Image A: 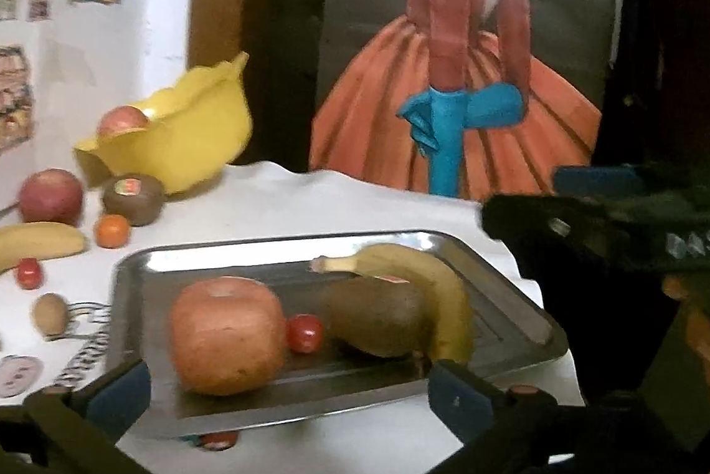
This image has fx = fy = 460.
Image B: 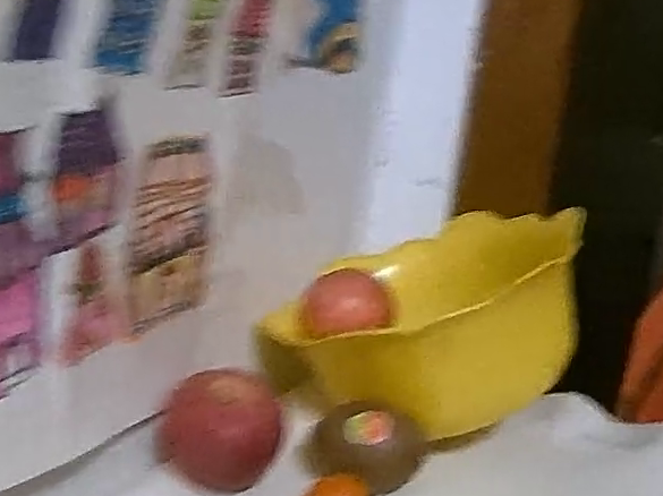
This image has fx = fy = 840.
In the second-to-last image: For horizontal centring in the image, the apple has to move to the right.
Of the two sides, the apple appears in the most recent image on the left.
